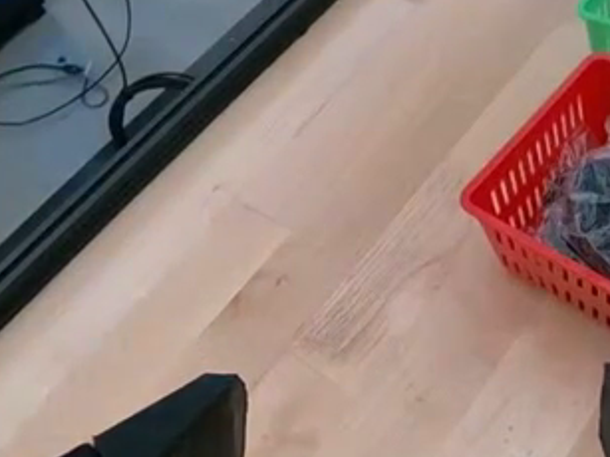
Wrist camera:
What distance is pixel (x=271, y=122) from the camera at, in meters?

around 0.430m

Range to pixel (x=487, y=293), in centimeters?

around 31.3cm

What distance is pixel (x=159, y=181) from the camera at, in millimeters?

around 427mm

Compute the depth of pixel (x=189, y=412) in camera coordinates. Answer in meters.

around 0.085m

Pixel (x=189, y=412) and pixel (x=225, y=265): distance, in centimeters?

around 28.8cm

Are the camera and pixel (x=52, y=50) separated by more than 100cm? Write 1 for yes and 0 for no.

1

